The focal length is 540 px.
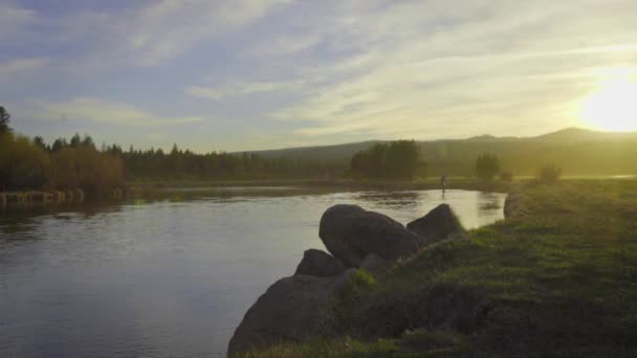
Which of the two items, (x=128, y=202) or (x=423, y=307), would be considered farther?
(x=128, y=202)

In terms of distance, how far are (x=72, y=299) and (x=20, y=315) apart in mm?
2004

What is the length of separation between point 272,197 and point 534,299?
2692 inches

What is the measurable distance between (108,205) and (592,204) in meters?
51.9

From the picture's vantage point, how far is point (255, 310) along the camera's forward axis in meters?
12.6

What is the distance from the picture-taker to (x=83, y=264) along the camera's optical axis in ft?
77.5

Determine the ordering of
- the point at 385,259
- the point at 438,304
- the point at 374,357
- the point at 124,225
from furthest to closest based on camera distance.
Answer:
the point at 124,225 → the point at 385,259 → the point at 438,304 → the point at 374,357

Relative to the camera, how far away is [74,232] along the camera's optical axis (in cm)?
3506

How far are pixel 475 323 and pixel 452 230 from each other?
14.2 meters

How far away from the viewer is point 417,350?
24.7 ft

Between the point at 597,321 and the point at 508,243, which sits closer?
the point at 597,321

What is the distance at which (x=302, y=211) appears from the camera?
49.6m

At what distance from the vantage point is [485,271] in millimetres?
10906

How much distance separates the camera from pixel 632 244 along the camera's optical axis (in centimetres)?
1314

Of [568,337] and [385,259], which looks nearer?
[568,337]

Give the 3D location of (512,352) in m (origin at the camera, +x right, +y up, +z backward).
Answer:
(2.53, -2.26, -7.06)

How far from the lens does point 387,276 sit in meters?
13.1

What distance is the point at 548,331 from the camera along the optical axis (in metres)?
7.54

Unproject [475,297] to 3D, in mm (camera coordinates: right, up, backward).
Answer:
(2686, -2039, -9305)

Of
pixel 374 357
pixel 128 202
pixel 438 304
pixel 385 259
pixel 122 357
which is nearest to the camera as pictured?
pixel 374 357

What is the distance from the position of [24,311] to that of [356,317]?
10.9m

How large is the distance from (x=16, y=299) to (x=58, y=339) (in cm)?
506

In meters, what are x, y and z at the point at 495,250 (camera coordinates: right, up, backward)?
(4.35, -1.77, -13.38)
